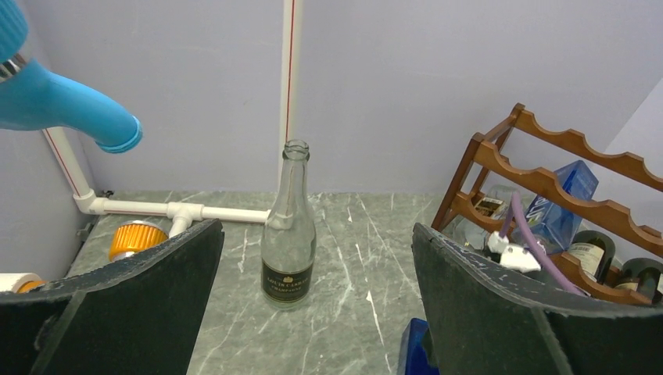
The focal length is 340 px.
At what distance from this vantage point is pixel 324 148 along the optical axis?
73.6 cm

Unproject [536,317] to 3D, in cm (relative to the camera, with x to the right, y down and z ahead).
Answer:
(3.7, 2.3, 6.1)

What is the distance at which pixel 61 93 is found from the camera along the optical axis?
127 mm

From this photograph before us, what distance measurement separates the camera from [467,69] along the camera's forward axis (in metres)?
0.66

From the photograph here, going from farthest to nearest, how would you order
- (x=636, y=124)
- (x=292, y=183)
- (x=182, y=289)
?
(x=636, y=124) > (x=292, y=183) > (x=182, y=289)

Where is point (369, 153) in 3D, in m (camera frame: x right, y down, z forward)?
(0.087, -0.081, 0.758)

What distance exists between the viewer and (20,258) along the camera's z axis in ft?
1.58

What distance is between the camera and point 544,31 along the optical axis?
63.0cm

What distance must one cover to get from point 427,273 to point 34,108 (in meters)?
0.16

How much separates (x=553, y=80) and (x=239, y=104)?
64.5 cm

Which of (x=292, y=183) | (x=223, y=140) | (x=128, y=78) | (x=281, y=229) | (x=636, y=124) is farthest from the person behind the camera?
(x=636, y=124)

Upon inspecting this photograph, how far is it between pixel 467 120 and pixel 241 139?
1.599 feet

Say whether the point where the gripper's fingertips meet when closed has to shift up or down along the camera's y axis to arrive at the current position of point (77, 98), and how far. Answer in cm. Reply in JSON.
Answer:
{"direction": "up", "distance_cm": 5.3}

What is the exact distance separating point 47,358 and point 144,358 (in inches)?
1.23

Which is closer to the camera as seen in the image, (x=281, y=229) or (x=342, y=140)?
(x=281, y=229)

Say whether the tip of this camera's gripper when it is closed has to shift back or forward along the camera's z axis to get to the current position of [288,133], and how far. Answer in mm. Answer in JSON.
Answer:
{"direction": "forward", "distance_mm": 406}

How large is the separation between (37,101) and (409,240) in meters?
0.67

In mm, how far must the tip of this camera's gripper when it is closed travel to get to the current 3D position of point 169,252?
64

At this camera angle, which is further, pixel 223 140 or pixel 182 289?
pixel 223 140

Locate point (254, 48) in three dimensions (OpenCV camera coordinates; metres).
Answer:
(-0.133, -0.248, 0.587)

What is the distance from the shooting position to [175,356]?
106 millimetres

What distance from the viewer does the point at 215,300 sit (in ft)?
1.82

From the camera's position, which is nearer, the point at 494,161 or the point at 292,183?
the point at 292,183

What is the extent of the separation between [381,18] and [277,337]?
55.6cm

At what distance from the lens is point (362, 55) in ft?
2.03

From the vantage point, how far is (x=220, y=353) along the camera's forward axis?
0.49m

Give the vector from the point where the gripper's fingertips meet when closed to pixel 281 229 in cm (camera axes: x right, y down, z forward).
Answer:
(-6.1, 3.6, 30.6)
